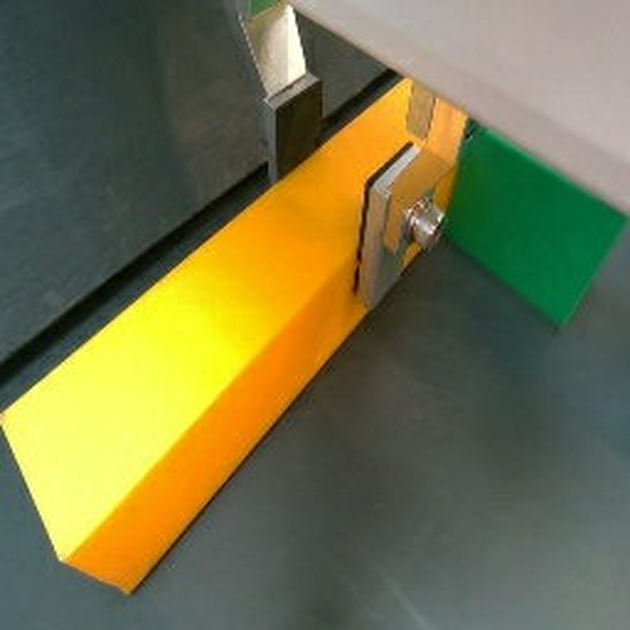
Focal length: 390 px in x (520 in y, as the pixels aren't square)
<question>whats closer to the camera the point at (79, 321) or the point at (180, 436)</question>
<answer>point at (180, 436)</answer>
<question>What distance is the point at (343, 505) from the camera at? Measure in inches. Digits only.</question>
<answer>4.9</answer>
<question>How distant is the point at (326, 510) from the point at (564, 299)? Measure in inches. Digits only.</question>
<answer>4.4</answer>
<question>In terms of depth, which comes first from the camera: the point at (326, 510) or the point at (564, 299)?</question>
<answer>point at (326, 510)</answer>
<question>how far the point at (79, 321) from the point at (180, 436)
Measure in inches. Digits only.</question>
<answer>3.4</answer>
<question>At what distance from the camera does the point at (114, 390) appear? Measure in inches. Digits only.</question>
<answer>4.3</answer>
<question>Check whether the distance from the camera to the point at (124, 249) exceeds 3 inches.</question>
<answer>yes</answer>
<question>Please estimate how far the point at (124, 249) lies from the point at (343, 505). Measure in inches. Digits only.</question>
<answer>4.7</answer>
